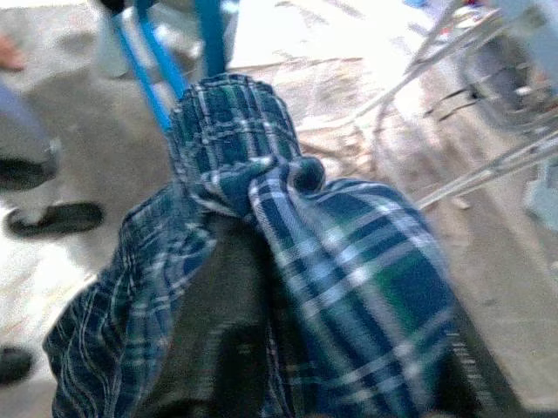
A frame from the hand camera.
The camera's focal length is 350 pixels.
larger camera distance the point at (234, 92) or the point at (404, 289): The point at (234, 92)
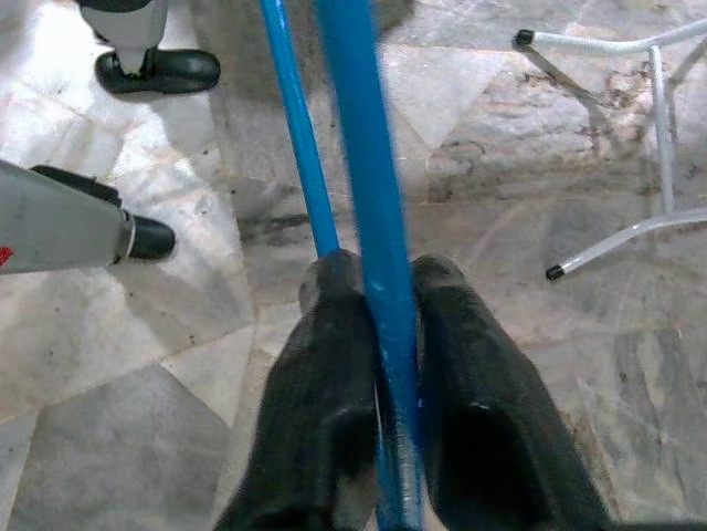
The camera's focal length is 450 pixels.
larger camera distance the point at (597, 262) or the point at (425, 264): The point at (597, 262)
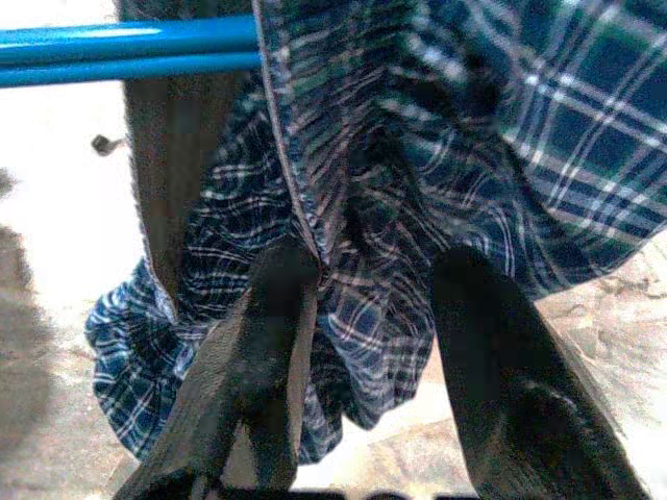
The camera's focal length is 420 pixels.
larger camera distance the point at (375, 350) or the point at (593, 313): The point at (593, 313)
